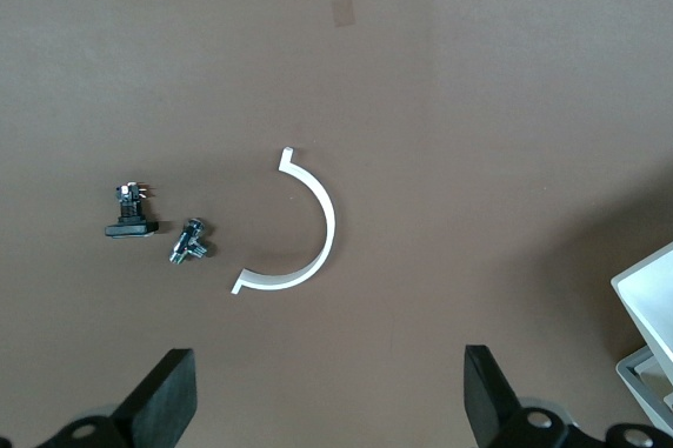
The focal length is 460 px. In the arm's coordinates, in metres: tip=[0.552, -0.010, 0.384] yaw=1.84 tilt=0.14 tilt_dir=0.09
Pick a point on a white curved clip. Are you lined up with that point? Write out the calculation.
White curved clip: at (248, 279)
Going straight down, the gripper lands at: (360, 163)
Error right in the image ≈ -0.142 m
Error up in the image ≈ -0.142 m
Image right, in the arm's axes = (cos(yaw), sin(yaw)) = (cos(1.84), sin(1.84)) = (-0.266, 0.964)
Image up, in the arm's axes = (-sin(yaw), cos(yaw)) = (-0.964, -0.266)
Move = error right × image right + error up × image up = -0.142 × (-0.266, 0.964) + (-0.142) × (-0.964, -0.266) = (0.175, -0.099) m
New position = tip + move = (0.552, -0.010) + (0.175, -0.099) = (0.727, -0.109) m
Length of the move = √(0.175² + (-0.099)²) = 0.201 m
Lined up (within 0.02 m)? 0.201 ≥ 0.02, so no
